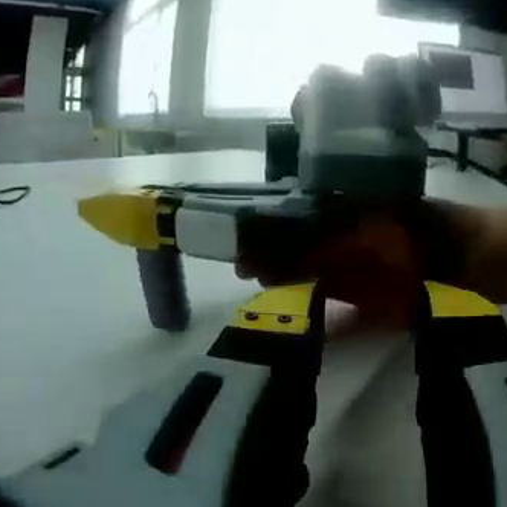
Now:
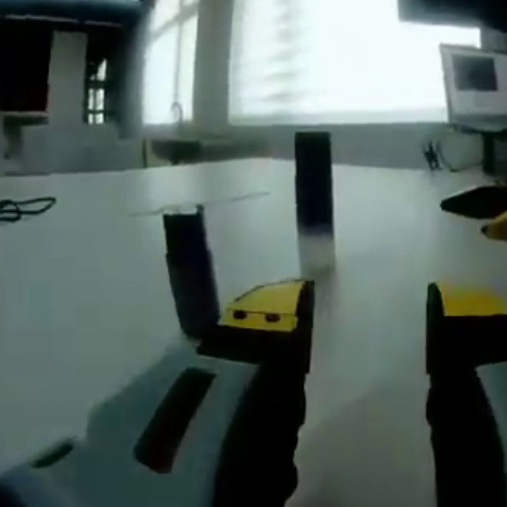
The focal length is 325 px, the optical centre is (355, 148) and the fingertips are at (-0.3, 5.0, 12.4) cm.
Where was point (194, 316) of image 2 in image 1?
[166, 310]
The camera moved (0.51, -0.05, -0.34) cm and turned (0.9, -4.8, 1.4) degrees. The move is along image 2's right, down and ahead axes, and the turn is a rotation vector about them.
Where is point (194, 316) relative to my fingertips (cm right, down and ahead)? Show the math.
In image 1: (166, 310)
Lens distortion: too large to triangulate
Estimated depth ≈ 15.5 cm
Right of the camera ≈ -9.4 cm
Down from the camera ≈ 9.9 cm
From the fingertips = (right, down, depth) − fingertips = (-9.4, 9.9, 15.5) − (-0.3, 5.0, 12.4) = (-9.1, 4.9, 3.1) cm
Between the fingers? no
